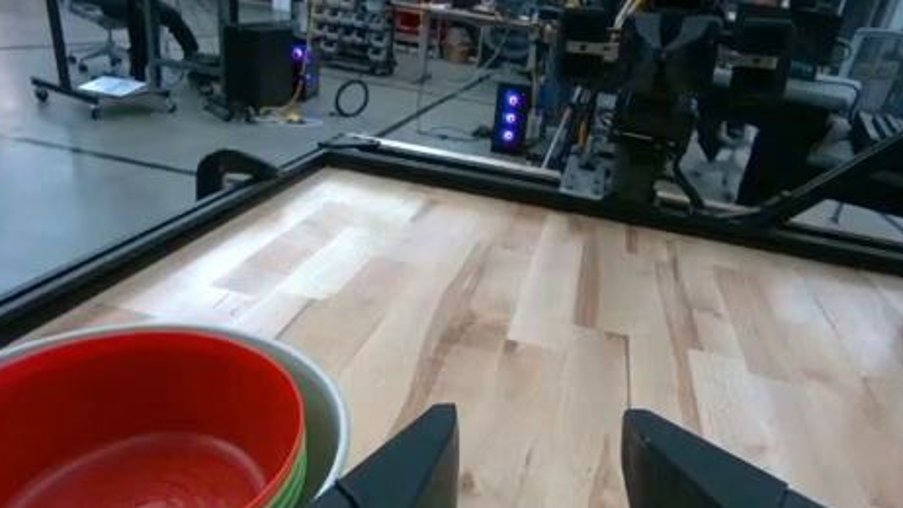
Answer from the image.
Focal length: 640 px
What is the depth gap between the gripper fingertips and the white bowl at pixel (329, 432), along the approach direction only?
105 mm
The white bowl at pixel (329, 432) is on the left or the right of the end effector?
left
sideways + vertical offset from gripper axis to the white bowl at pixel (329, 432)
left: 67 mm / down: 60 mm
